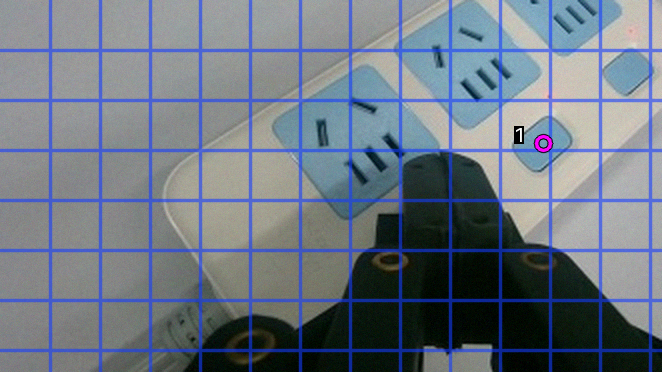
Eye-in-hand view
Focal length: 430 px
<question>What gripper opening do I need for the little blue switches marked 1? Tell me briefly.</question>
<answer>I'd estimate 0.011 meters.</answer>
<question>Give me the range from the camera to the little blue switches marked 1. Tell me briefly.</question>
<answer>About 0.124 meters from the camera.</answer>
